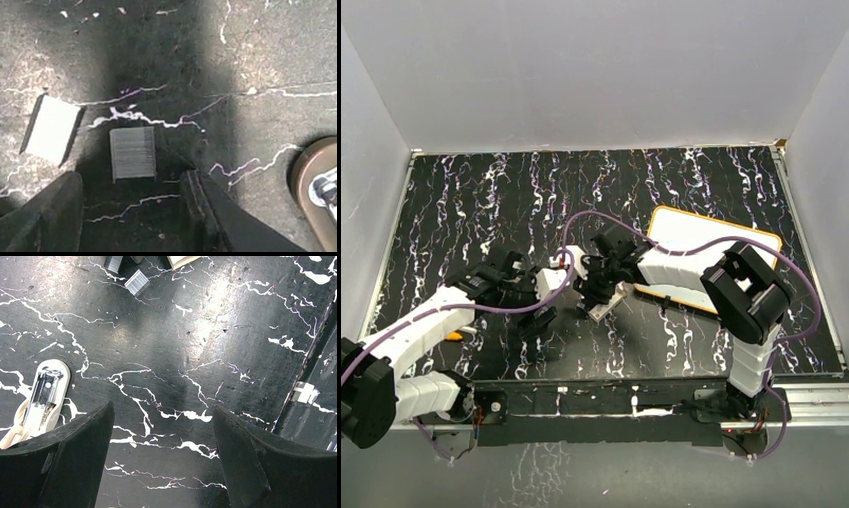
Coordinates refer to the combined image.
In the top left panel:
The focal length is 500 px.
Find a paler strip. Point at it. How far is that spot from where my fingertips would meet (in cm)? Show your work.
Where the fingertips would meet: at (130, 179), depth ≈ 14.9 cm
Paler strip: at (53, 128), depth ≈ 15.1 cm
Ahead = object depth - fingertip depth = 15.1 - 14.9 = 0.2 cm
Right of the fingertips ≈ -2.3 cm
Down from the fingertips ≈ -1.5 cm
Total distance = sqrt(ahead^2 + right^2 + down^2) = sqrt(0.2^2 + (-2.3)^2 + (-1.5)^2) = 2.8 cm
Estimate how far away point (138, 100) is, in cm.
14.9
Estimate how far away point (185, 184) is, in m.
0.14
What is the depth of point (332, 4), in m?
0.14
